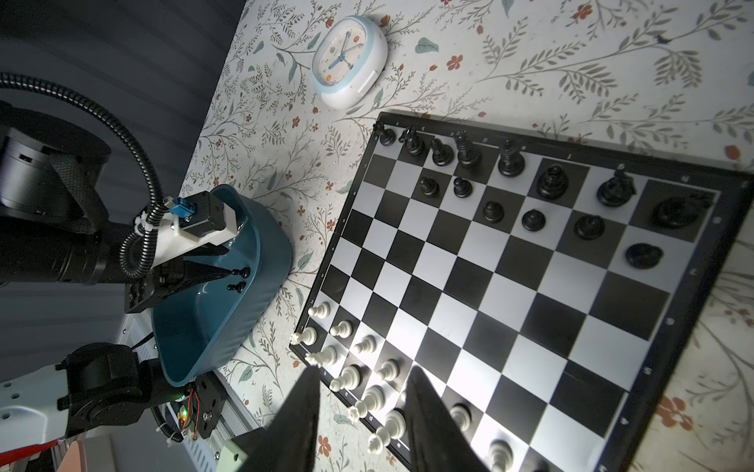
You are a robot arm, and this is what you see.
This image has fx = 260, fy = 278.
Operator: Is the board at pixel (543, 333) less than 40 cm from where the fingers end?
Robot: yes
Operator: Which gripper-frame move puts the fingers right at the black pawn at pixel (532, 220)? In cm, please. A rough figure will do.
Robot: 13 cm to the right / 0 cm up / 12 cm forward
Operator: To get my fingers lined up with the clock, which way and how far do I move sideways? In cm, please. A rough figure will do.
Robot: 1 cm to the left
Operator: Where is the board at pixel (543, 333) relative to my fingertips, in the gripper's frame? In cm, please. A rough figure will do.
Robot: 13 cm to the right / 6 cm down / 8 cm forward
